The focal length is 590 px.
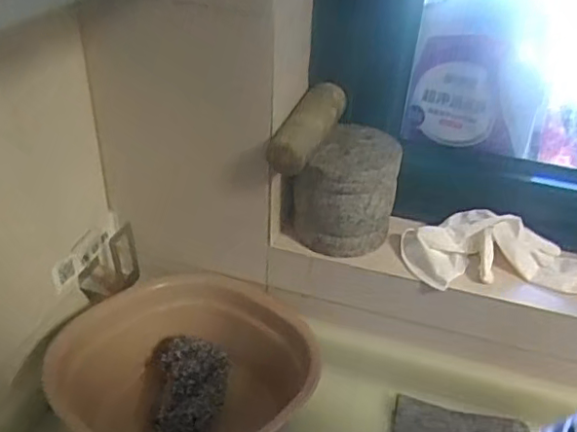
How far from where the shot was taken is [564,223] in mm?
643

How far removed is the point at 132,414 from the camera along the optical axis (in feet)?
1.998

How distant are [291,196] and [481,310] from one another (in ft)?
0.730

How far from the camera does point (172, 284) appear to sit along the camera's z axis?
0.658 meters

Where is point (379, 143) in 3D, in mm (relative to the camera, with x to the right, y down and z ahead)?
(93, -74, 601)

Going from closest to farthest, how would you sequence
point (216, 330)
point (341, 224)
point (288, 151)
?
point (288, 151) < point (341, 224) < point (216, 330)

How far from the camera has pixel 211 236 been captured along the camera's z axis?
648 mm

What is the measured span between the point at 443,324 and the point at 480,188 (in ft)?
0.523

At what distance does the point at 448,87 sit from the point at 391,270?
23.1cm

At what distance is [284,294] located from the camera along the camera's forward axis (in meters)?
0.659

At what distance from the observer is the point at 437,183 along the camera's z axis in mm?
662

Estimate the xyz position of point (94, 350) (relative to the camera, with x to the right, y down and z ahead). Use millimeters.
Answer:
(-201, 139, 609)

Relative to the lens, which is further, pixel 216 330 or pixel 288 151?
pixel 216 330

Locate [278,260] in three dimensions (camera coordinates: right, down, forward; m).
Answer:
(-0.011, 0.048, 0.634)

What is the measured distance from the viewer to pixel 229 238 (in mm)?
641

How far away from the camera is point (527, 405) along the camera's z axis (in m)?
0.622

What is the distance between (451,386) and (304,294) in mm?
190

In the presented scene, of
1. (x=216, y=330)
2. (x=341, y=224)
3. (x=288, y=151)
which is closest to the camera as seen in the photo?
(x=288, y=151)

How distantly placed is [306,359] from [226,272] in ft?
0.455

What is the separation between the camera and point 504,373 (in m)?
0.620

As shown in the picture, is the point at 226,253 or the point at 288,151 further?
the point at 226,253

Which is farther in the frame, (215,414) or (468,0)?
(468,0)

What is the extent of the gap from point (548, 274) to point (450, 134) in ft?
0.617
